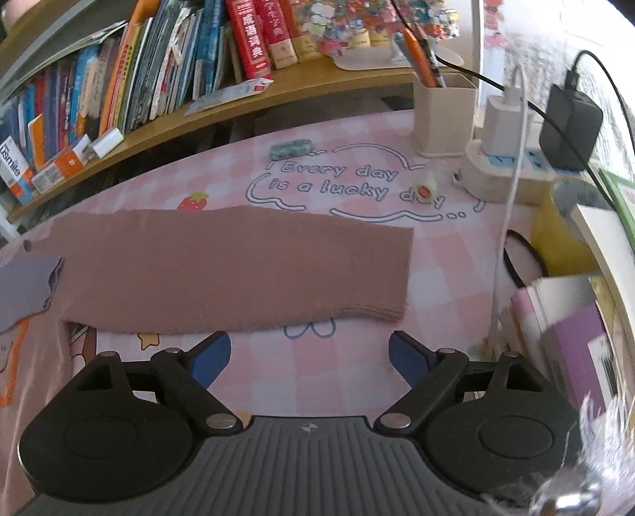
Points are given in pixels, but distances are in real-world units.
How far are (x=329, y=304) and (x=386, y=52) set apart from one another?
344 mm

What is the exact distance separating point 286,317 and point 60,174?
50.2 centimetres

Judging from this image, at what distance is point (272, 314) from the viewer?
18.5cm

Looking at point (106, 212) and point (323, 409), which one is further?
point (106, 212)

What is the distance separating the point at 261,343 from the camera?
181 millimetres

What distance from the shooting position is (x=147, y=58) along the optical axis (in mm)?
304

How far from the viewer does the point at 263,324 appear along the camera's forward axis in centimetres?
18.4

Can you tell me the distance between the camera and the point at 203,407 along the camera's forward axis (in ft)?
0.197

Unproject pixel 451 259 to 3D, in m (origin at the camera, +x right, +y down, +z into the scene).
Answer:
(0.098, -0.004, 0.187)

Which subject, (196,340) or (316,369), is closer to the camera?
(316,369)

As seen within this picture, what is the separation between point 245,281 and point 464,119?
0.761ft

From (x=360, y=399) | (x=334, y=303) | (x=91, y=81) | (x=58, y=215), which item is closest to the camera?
(x=360, y=399)

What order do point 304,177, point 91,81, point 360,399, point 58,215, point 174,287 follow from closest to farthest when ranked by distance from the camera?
1. point 360,399
2. point 174,287
3. point 304,177
4. point 91,81
5. point 58,215

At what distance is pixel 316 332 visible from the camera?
178 millimetres

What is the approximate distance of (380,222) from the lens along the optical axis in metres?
0.219

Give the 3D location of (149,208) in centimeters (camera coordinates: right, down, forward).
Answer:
(-18.3, -6.5, 30.2)

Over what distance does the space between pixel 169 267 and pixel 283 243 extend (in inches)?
3.98

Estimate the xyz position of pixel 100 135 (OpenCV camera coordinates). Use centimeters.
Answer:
(-33.8, -21.0, 36.1)

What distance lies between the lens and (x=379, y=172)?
0.253 meters

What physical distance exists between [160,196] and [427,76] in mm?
304

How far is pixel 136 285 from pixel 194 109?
0.866 feet

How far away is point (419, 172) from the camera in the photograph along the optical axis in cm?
24.5

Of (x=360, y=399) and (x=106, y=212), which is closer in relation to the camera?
(x=360, y=399)
